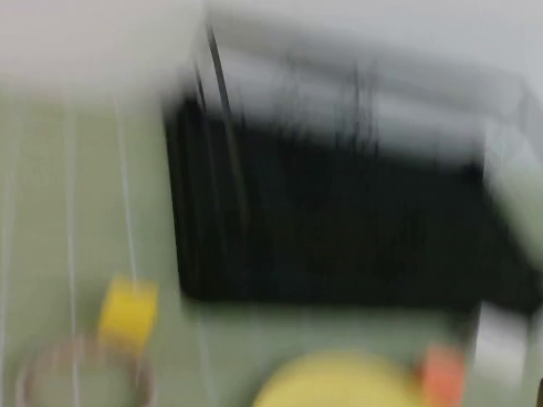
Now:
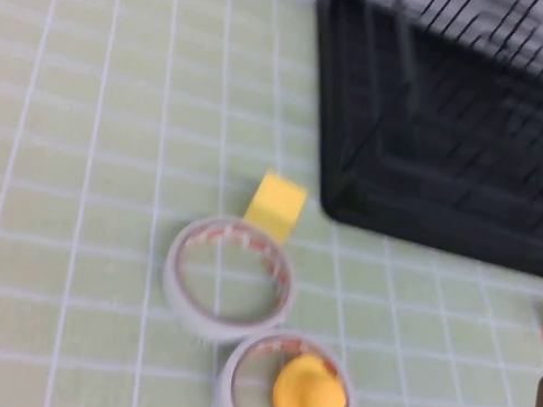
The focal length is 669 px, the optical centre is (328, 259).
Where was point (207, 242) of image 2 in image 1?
[61, 357]
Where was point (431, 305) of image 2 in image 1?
[307, 367]
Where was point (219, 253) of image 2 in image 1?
[76, 366]
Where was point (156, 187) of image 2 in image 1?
out of view
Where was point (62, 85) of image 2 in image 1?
out of view
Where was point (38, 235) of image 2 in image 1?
out of view
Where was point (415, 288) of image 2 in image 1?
[288, 352]
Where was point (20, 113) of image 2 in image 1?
out of view
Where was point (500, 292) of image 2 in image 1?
[375, 337]
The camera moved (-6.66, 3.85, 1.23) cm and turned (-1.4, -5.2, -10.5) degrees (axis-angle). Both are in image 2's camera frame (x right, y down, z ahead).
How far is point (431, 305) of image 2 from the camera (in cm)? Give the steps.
In image 1: (307, 367)
Lens distortion: small
Without the rotation = (307, 367) rotated by (1.4, 5.2, 10.5) degrees = (350, 350)
Shift in x = 350 - 431 = -81 px
Pixels from centre = 350 - 328 = 22 px
Depth = (focal length · move right - pixels from centre · move ahead) / shift = (669 · (-6.66) - 22 · 1.23) / (-81) = (-4455.54 - 27.06) / (-81) = -4482.6 / (-81) = 55.3 cm
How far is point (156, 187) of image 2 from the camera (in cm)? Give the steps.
In image 1: out of view, so can't triangulate
Depth by eye ≈ 49.5 cm
